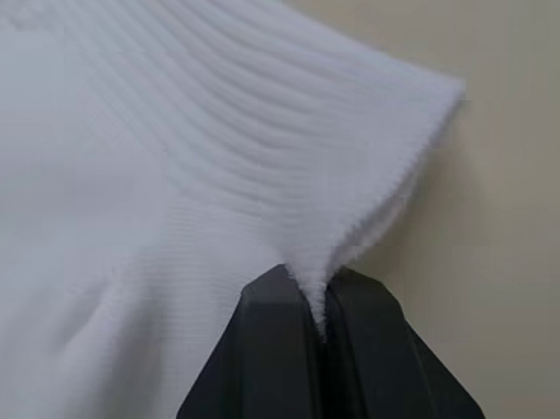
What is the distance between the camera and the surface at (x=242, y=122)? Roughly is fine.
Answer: 0.11 m
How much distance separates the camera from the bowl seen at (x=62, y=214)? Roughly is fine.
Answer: not in frame
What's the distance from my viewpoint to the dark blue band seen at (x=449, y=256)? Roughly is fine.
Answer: dark blue band not found
